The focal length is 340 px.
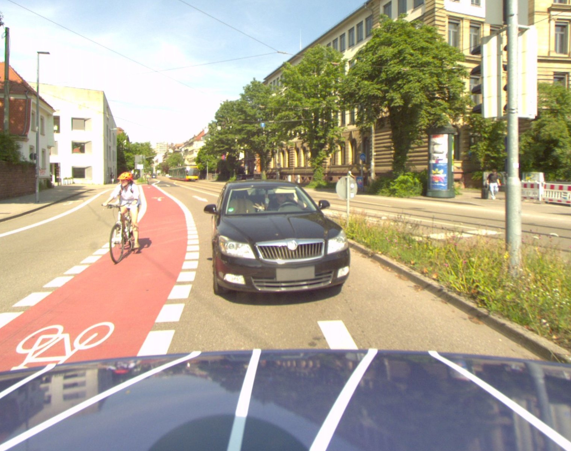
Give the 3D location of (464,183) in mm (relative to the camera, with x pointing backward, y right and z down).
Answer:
(-30205, 15041, -3755)

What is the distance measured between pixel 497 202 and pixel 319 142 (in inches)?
677

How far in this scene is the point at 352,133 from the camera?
1538 inches

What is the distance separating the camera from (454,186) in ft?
72.4

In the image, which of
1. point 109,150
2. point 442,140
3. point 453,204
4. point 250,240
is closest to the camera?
point 250,240

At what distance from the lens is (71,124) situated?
4440cm

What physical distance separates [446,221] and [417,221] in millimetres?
897

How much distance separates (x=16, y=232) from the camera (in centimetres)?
1042

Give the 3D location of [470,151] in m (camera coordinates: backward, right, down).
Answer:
(-28.41, 14.77, -6.07)

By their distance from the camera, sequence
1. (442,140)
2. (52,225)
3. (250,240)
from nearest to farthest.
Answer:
(250,240)
(52,225)
(442,140)

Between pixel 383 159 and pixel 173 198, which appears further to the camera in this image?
pixel 383 159

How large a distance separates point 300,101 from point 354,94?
1018 cm

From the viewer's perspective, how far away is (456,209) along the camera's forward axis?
16.7 meters

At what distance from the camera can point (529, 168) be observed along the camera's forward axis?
25929 mm

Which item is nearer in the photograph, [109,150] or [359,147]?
[359,147]

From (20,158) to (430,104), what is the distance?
2621cm

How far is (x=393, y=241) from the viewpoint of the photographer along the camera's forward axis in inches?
254

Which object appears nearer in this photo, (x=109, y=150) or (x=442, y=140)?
(x=442, y=140)

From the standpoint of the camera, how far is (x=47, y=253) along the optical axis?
7591mm

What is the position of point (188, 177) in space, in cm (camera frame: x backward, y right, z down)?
(-6401, -1891, -923)

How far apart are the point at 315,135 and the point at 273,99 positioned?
23.1ft

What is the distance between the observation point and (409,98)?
2134cm

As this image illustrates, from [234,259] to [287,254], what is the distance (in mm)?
593
